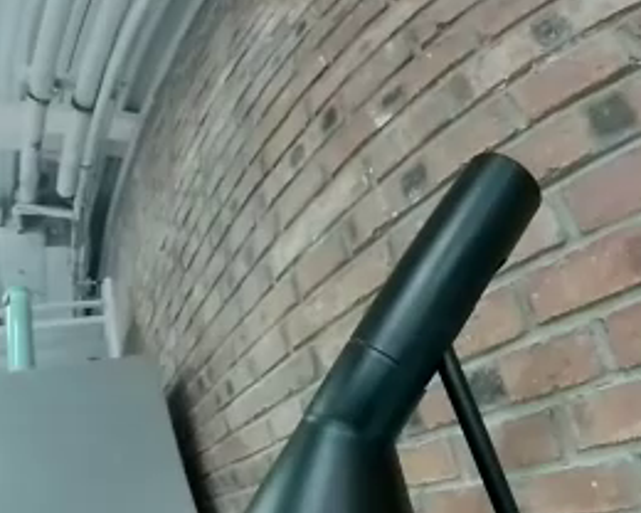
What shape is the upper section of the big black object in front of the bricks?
a cylinder
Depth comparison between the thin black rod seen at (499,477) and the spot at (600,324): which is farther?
The spot at (600,324).
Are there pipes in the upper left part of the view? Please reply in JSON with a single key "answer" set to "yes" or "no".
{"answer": "yes"}
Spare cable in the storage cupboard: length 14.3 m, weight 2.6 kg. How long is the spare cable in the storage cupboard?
The spare cable is 14.3 m long.
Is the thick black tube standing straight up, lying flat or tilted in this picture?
tilted
